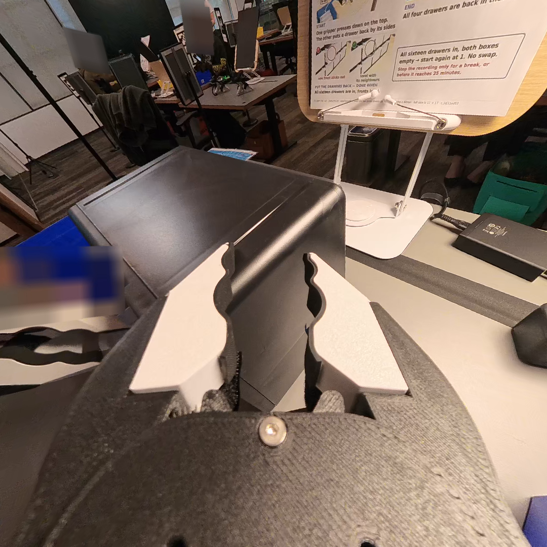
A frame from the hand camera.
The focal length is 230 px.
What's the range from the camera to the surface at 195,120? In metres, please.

2.842 m

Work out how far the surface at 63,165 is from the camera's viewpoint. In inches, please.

183.1 in

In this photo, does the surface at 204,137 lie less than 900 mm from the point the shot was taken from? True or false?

false

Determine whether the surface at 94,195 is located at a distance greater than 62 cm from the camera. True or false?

false

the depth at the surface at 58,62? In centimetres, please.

489.8 cm

